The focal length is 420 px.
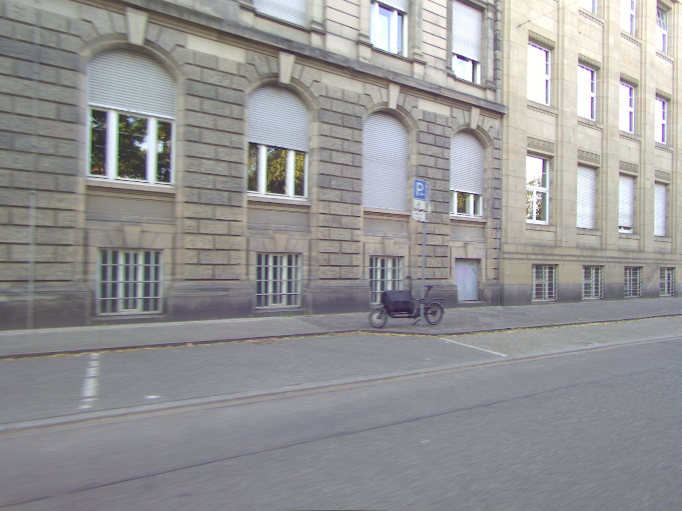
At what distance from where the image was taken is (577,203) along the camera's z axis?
18.2m

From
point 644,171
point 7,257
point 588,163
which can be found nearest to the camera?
point 7,257

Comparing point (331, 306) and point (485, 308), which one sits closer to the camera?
point (331, 306)

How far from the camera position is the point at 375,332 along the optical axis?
9123mm

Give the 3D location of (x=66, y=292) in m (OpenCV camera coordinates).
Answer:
(-5.53, 0.72, 8.42)

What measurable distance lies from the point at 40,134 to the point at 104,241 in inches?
90.7

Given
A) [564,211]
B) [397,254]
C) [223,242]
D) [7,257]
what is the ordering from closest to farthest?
[7,257] → [223,242] → [397,254] → [564,211]

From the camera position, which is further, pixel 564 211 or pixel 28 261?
pixel 564 211

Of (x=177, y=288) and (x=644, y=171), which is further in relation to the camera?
(x=644, y=171)

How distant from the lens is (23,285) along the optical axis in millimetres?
8125

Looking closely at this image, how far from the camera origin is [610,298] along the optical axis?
1796 cm

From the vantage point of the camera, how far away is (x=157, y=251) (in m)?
9.64

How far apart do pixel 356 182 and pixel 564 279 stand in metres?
10.2

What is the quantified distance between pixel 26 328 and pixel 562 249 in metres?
17.5

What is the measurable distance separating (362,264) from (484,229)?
5.39 m

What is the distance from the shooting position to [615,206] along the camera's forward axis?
1988 cm

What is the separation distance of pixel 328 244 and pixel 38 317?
6.71m

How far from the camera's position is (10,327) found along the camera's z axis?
793 centimetres

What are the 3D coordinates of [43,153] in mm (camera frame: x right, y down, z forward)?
(-5905, -1957, 8316)

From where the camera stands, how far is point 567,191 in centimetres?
1725

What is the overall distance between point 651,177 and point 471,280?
1349 cm

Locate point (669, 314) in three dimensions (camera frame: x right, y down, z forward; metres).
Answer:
(11.10, 1.90, 14.23)

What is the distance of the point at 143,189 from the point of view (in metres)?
9.39
